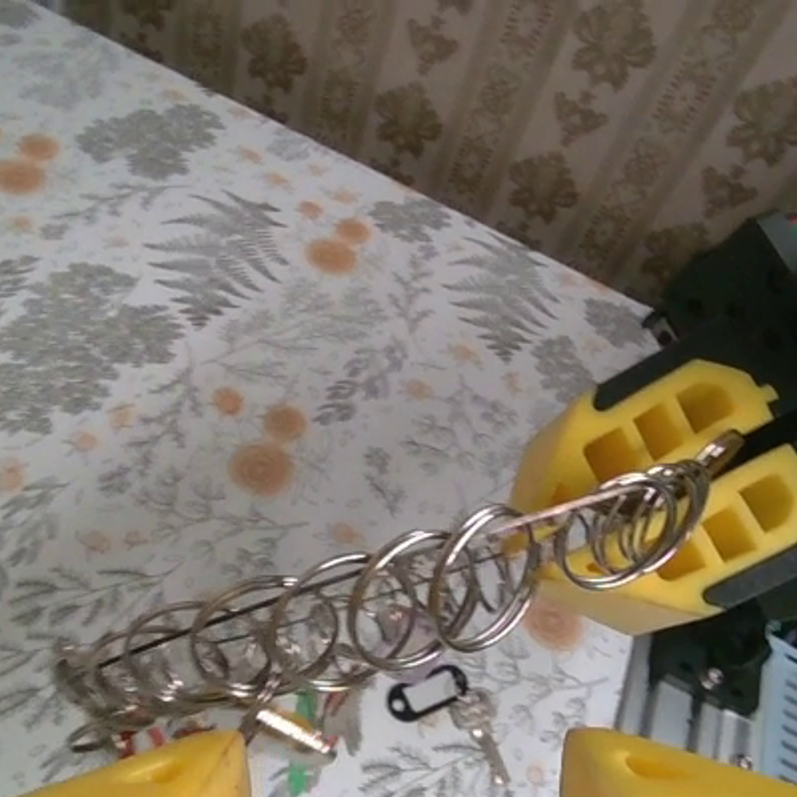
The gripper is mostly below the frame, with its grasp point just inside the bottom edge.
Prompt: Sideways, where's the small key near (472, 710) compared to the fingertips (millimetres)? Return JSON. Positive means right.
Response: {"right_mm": 41}

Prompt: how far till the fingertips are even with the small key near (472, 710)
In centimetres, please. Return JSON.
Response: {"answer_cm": 26.0}

